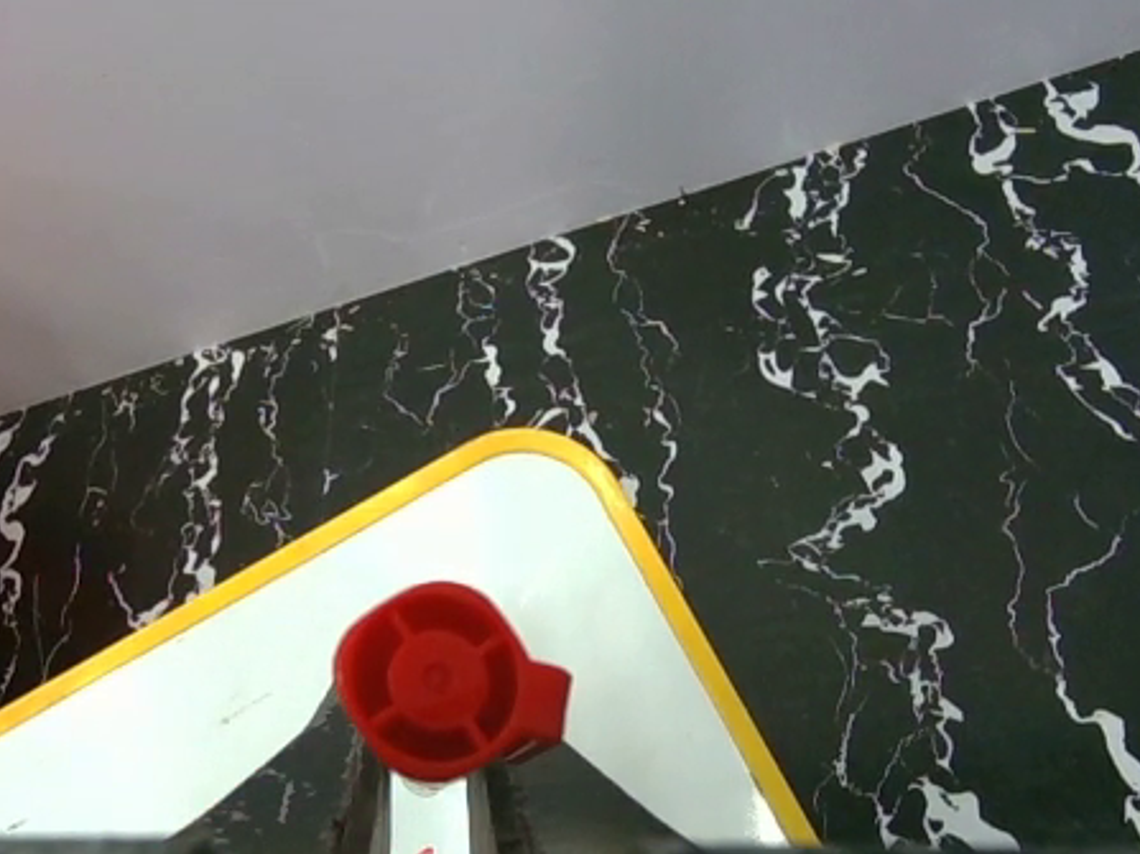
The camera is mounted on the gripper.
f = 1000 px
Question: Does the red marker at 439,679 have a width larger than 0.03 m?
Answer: no

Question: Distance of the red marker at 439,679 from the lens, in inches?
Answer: 3.5 in

